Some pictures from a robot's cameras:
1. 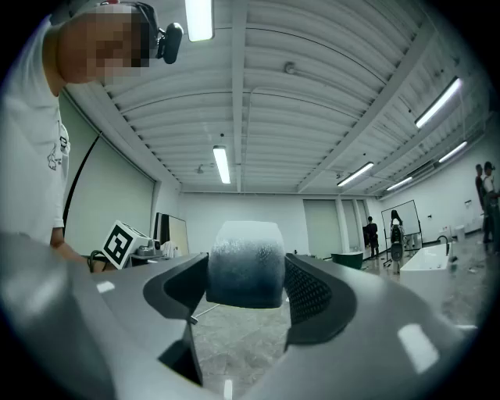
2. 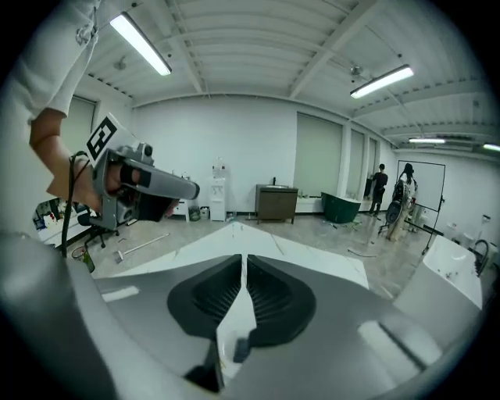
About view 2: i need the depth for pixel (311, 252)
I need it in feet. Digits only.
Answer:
1.5
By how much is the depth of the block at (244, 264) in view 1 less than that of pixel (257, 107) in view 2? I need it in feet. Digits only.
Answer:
7.3
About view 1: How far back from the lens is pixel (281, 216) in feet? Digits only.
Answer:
12.2
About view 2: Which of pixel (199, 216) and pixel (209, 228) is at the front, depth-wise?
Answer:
pixel (209, 228)
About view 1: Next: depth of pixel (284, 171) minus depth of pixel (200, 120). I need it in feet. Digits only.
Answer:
4.6
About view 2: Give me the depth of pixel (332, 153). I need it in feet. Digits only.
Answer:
9.4
